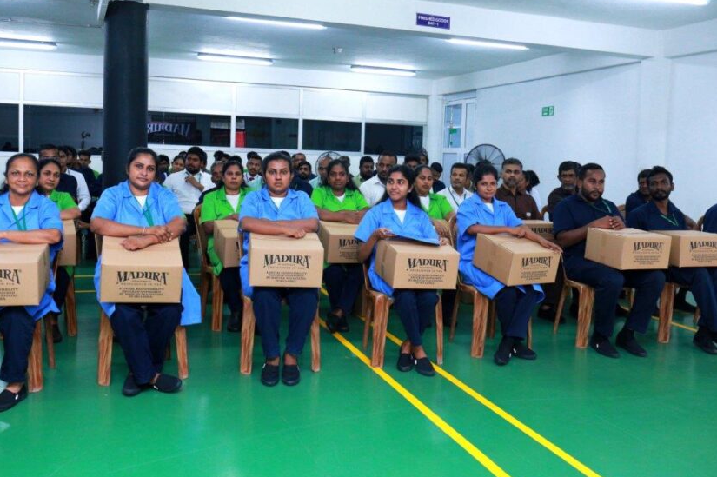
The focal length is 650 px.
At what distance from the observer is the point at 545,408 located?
340 centimetres

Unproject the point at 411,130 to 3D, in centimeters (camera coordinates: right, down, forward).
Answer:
(111, -226, 1349)

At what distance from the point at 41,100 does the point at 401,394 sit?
393 inches

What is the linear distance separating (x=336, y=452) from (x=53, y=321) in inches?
96.8

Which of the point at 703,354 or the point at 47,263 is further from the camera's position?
the point at 703,354

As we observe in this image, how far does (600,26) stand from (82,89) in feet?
27.8

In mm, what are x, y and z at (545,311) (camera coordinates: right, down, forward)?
(1561, 608, 5426)

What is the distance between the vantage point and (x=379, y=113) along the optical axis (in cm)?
1295

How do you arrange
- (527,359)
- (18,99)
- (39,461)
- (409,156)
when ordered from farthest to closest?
1. (18,99)
2. (409,156)
3. (527,359)
4. (39,461)

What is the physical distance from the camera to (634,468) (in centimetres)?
277

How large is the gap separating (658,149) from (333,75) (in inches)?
248

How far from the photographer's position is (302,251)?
137 inches

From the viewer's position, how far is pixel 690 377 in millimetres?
3999

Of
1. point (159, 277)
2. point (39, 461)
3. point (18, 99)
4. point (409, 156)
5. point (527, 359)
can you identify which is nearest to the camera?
point (39, 461)

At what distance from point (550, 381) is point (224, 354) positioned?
6.51 ft

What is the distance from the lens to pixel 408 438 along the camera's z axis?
298 cm

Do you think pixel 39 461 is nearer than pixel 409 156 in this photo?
Yes

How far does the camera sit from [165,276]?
3206 millimetres

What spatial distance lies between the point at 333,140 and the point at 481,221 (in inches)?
339

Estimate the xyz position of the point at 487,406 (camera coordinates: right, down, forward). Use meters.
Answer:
(0.67, 0.87, 3.39)

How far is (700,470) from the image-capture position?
9.10 feet

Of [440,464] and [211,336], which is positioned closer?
[440,464]

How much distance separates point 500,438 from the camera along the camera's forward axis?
3012 mm
